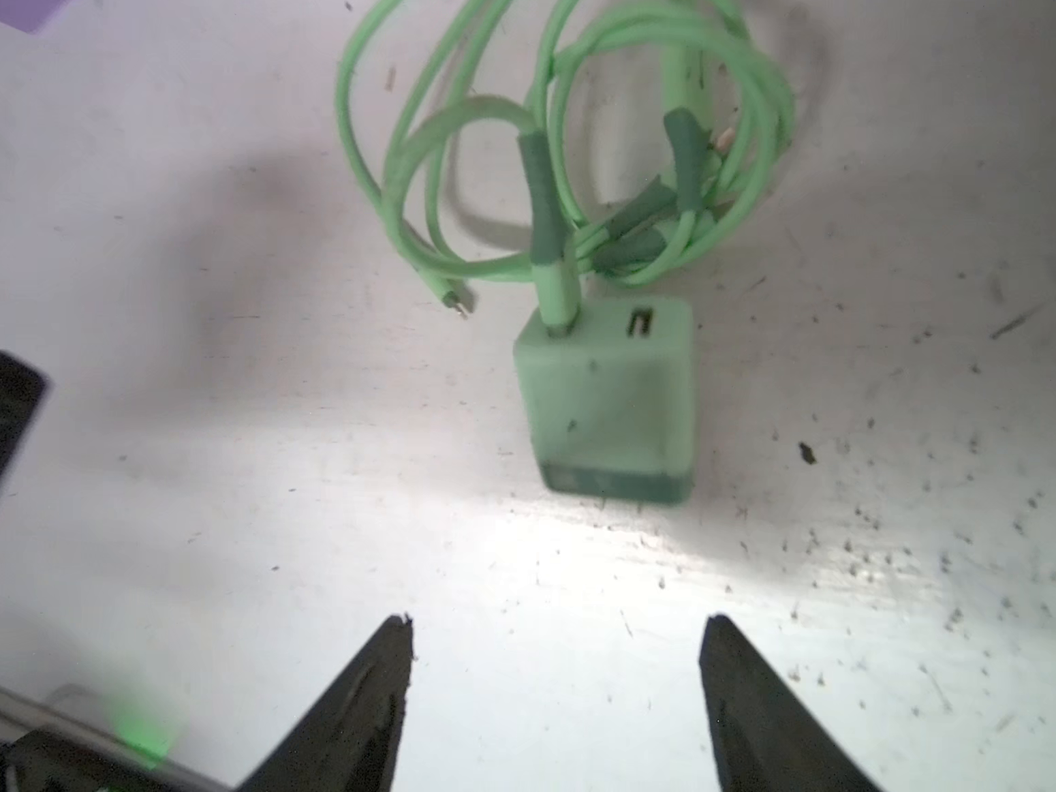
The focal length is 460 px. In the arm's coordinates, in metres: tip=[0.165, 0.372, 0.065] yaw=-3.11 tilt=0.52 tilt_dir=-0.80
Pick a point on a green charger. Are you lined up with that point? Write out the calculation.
Green charger: at (603, 353)
Spot straight below the gripper: (615, 531)
Offset right in the picture ≈ 0.007 m (as if seen from straight overhead; perspective puts the point's pixel left of the landing spot)
Offset up in the picture ≈ 0.055 m
Picture right, in the arm's axes = (cos(yaw), sin(yaw)) = (cos(-3.11), sin(-3.11)) = (-1.000, -0.032)
Picture up, in the arm's axes = (-sin(yaw), cos(yaw)) = (0.032, -1.000)
Move = offset right × picture right + offset up × picture up = 0.007 × (-1.000, -0.032) + 0.055 × (0.032, -1.000) = (-0.005, -0.055) m
New position = tip + move = (0.165, 0.372) + (-0.005, -0.055) = (0.160, 0.317) m
Length of the move = √((-0.005)² + (-0.055)²) = 0.055 m
Lined up (within 0.02 m)? 0.055 ≥ 0.02, so no
